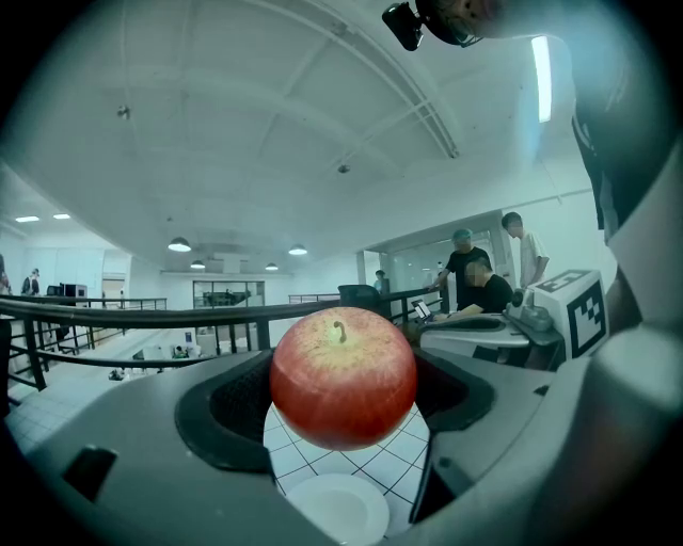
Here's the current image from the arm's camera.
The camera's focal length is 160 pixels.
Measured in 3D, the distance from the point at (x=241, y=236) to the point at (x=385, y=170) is 4.92m.
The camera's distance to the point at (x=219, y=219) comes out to 3.88m.
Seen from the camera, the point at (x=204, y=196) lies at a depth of 2.89m.
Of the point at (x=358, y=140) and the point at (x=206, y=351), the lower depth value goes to the point at (x=358, y=140).
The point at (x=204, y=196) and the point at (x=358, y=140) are 3.58m apart.
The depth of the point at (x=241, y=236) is 5.01m.
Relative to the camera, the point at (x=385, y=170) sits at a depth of 3.05m.
